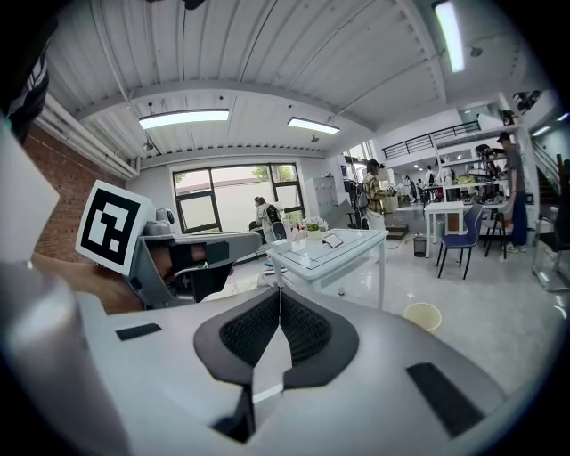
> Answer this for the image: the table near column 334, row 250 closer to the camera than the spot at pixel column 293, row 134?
yes
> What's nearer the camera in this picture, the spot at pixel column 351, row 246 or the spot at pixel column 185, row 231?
That would be the spot at pixel column 351, row 246.
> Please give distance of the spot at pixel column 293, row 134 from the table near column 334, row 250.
About 3.27 m.
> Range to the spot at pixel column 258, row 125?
Around 2.41 m.
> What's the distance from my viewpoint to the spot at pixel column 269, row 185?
Estimated at 3.92 m.
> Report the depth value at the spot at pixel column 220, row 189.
Somewhere near 3.31 m.
